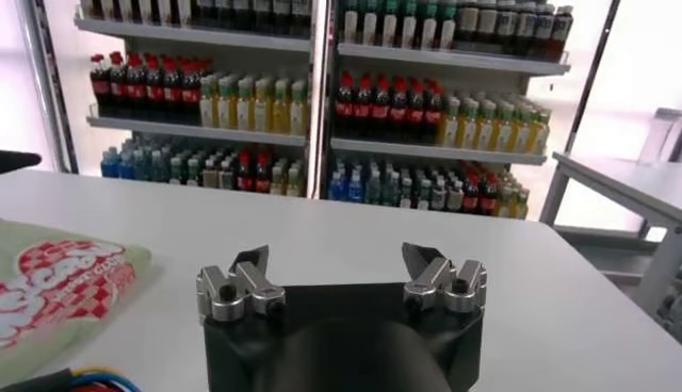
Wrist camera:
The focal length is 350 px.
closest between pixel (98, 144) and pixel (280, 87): pixel (280, 87)
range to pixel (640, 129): 2.0 m
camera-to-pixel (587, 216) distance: 2.2 m
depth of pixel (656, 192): 0.9 m
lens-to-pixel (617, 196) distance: 1.0 m
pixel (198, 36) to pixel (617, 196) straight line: 1.5 m
